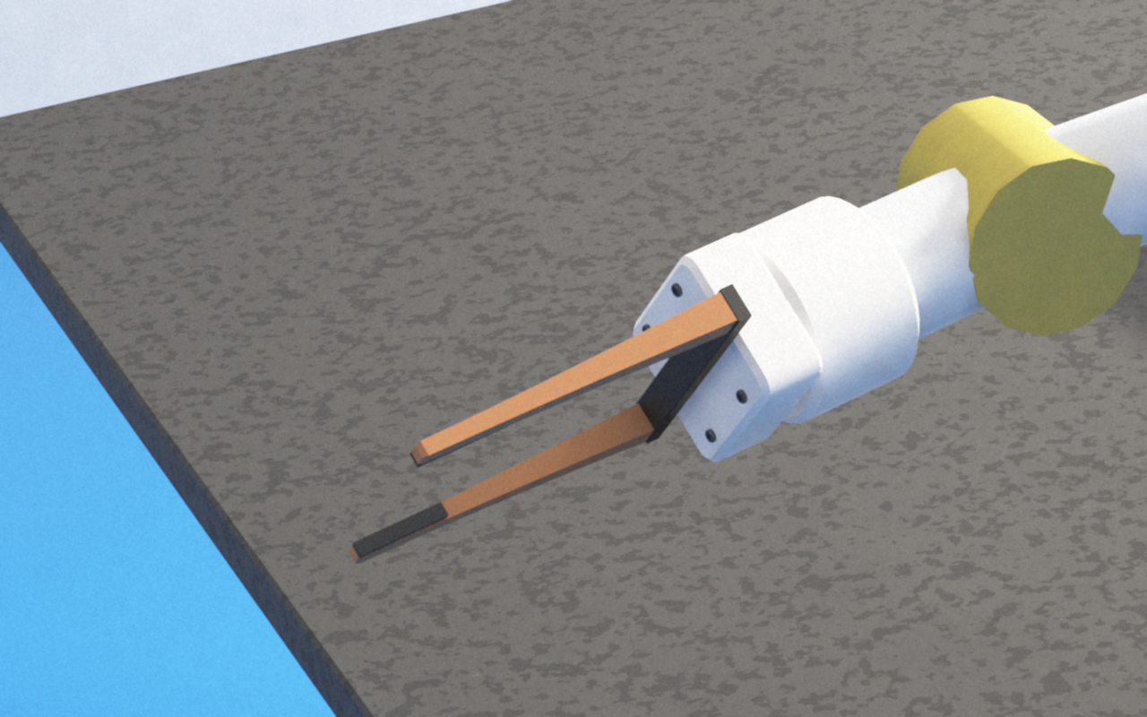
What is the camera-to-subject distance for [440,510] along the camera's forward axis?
1.404m

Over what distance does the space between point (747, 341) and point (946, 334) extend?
517 millimetres

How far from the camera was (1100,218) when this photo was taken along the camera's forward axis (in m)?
1.442

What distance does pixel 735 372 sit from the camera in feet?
4.558

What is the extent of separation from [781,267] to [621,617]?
30.5cm

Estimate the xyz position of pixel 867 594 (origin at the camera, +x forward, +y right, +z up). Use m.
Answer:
(1.660, 0.119, -0.095)

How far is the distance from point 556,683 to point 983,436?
0.263 m

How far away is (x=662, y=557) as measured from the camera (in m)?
1.711

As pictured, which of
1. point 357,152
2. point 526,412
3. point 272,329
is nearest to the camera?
point 526,412

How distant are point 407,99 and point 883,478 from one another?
0.581 m

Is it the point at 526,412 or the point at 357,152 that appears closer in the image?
the point at 526,412

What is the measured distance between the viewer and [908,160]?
1488mm

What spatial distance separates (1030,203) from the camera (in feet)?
4.698

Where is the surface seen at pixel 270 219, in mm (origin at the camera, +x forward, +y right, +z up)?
(2114, -156, 72)

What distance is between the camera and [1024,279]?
144.2 cm

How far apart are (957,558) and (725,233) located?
385 millimetres

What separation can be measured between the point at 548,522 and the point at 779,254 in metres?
0.376

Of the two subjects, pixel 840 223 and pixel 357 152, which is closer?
pixel 840 223

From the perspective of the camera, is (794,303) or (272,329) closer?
(794,303)

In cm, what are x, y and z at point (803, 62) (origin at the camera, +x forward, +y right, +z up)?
(223.8, 12.5, 16.2)

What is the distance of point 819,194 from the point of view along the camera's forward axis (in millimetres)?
2059

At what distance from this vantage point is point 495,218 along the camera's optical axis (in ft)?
6.823

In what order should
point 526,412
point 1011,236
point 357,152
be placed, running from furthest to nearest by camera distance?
point 357,152 → point 1011,236 → point 526,412
